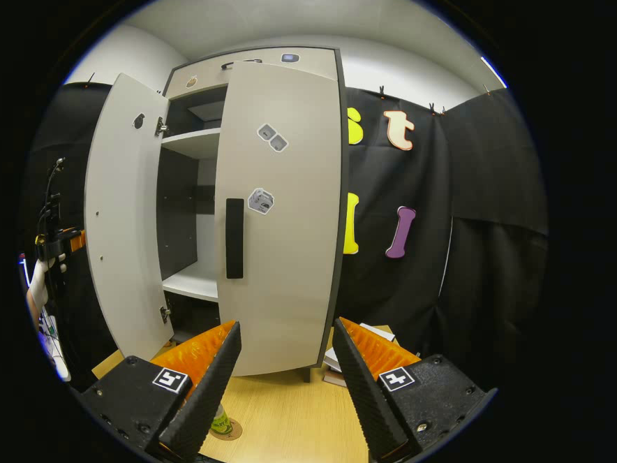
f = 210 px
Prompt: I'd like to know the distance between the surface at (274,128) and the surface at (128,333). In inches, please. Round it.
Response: approx 26 inches

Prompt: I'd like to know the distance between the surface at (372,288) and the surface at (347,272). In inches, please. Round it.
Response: approx 7 inches

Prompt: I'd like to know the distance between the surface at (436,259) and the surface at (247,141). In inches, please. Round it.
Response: approx 45 inches

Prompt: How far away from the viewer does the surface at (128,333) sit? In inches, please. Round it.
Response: About 12 inches from the camera.

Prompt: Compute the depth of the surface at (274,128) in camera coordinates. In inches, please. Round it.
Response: Somewhere near 16 inches.

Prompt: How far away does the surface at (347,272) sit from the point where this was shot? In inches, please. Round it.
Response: Depth: 41 inches.

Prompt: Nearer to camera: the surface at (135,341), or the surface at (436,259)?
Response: It's the surface at (135,341).

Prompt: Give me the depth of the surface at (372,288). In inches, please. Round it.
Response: Looks like 41 inches.

